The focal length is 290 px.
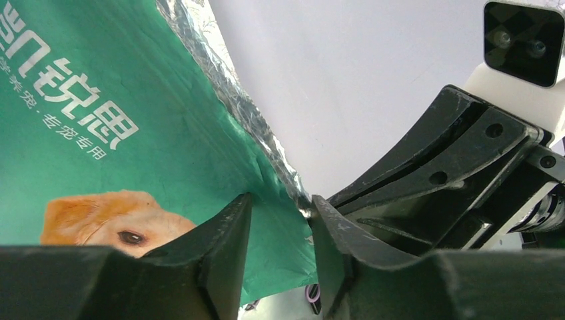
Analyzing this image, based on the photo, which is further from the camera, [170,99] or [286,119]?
[286,119]

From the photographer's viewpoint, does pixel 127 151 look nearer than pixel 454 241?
Yes

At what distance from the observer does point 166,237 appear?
0.16 meters

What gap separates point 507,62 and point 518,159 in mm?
59

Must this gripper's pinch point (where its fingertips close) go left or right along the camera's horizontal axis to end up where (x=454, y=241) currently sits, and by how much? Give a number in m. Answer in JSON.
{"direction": "right", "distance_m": 0.097}

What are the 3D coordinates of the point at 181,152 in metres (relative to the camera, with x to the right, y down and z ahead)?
(-0.049, -0.005, 0.136)

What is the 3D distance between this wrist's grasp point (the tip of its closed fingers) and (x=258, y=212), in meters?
0.01

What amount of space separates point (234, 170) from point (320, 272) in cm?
6.1

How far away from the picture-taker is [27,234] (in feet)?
0.52

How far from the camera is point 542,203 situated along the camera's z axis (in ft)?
0.56

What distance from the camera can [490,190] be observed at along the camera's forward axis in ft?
0.48

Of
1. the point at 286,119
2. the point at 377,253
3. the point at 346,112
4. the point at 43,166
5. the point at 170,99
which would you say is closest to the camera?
the point at 377,253

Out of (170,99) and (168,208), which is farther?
(168,208)

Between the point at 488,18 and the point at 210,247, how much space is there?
0.18m

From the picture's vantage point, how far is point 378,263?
0.214 ft

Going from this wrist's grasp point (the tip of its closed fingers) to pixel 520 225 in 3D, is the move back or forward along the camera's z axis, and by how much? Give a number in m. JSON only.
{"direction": "forward", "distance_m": 0.024}

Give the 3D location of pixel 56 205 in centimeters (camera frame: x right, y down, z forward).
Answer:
(-12.2, 2.3, 15.2)

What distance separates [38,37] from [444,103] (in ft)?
0.63

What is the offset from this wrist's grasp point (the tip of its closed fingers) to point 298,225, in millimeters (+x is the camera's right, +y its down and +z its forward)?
(10, 14, 1)

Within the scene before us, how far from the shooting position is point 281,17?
675 millimetres

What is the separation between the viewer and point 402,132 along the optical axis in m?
0.68

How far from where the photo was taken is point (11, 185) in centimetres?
14.4

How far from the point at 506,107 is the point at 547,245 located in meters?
0.14

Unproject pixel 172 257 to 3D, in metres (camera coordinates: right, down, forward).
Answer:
(-0.027, 0.022, 0.068)

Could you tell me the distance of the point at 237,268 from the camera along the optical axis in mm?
107

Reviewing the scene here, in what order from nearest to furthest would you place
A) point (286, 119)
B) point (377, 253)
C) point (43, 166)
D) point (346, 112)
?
1. point (377, 253)
2. point (43, 166)
3. point (346, 112)
4. point (286, 119)

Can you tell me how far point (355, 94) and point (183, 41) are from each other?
2.060ft
